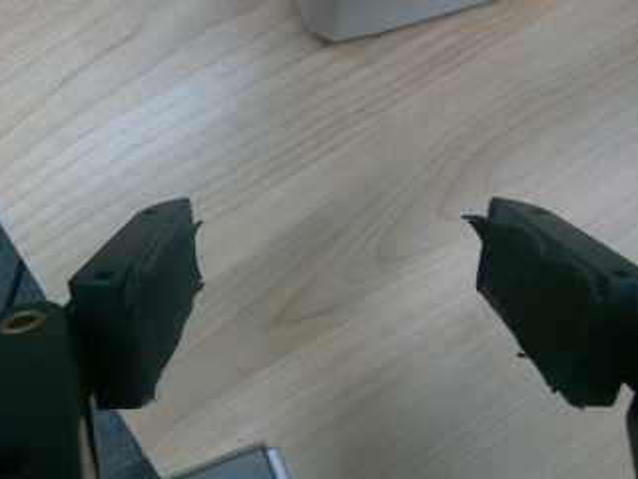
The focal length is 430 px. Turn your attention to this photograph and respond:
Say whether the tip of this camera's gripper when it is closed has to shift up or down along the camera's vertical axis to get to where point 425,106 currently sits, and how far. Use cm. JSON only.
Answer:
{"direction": "up", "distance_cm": 5.0}

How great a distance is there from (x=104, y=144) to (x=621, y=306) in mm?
177

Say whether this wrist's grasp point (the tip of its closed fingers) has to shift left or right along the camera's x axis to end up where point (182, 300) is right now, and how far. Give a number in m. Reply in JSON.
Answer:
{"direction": "left", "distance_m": 0.034}

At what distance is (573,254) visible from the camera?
0.264ft

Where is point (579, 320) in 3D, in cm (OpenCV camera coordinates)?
(4.5, 1.4, 7.6)

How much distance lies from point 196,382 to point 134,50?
5.39 inches

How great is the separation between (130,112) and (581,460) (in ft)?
0.753

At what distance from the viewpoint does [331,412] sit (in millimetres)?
172

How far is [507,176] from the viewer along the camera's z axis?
0.586ft

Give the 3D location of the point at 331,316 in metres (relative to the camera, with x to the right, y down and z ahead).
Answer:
(0.005, 0.031, 0.173)

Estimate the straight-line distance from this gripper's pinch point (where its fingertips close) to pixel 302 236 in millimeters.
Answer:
67

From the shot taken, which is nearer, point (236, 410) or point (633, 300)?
point (633, 300)

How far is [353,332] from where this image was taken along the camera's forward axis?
0.173 m

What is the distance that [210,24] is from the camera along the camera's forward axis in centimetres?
17.7

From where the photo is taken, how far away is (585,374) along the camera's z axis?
77 millimetres

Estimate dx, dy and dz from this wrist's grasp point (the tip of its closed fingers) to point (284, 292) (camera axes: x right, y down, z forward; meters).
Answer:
(-0.016, 0.026, 0.065)

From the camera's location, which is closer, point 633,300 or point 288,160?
point 633,300

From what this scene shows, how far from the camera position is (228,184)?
174 millimetres

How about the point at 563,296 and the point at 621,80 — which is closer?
the point at 563,296

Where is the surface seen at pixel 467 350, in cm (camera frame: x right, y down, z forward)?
(6.0, 4.4, 17.5)

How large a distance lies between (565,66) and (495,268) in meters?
0.126

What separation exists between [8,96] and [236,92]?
0.305 feet

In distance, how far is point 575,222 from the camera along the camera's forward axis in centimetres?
17.9

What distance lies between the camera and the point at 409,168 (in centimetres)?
17.7

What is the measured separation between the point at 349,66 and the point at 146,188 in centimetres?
9.7
